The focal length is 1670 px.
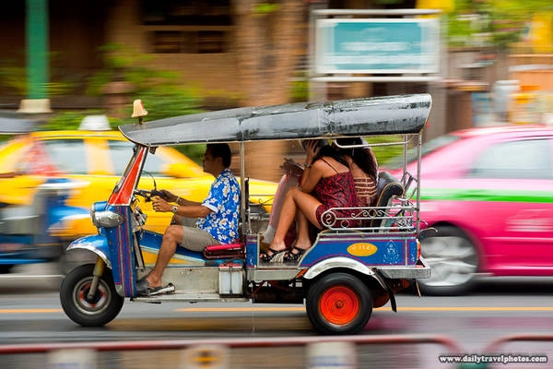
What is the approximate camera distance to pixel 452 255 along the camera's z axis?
1720 centimetres

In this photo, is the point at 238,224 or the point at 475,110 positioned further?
the point at 475,110

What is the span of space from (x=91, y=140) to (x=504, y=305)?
503 cm

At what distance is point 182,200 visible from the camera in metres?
14.3

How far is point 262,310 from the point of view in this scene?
1603 cm

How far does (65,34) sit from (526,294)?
15821 millimetres

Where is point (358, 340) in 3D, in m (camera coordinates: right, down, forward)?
(0.37, 0.71, 7.60)

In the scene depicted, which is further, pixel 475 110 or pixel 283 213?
pixel 475 110

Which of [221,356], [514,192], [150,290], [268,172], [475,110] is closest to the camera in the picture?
[221,356]

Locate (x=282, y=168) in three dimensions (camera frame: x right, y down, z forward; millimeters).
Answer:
(53, -143, 14755)

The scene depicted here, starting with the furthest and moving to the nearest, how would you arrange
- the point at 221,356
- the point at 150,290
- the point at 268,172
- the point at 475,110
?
the point at 475,110 > the point at 268,172 > the point at 150,290 > the point at 221,356

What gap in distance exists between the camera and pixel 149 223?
17.8 meters

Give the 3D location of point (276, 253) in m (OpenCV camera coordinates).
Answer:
(0.00, 0.57, 13.85)

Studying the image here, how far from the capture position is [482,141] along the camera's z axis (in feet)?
57.2

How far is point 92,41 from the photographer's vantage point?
31662 millimetres

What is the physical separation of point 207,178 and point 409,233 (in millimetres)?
5378

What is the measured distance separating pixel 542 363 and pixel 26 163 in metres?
9.08

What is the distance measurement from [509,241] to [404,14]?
9.43m

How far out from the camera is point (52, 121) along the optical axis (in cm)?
2758

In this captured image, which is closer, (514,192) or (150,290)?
(150,290)

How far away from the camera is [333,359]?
7278 millimetres

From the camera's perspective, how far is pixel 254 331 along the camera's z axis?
14401 millimetres

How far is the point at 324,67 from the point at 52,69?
7.47 m
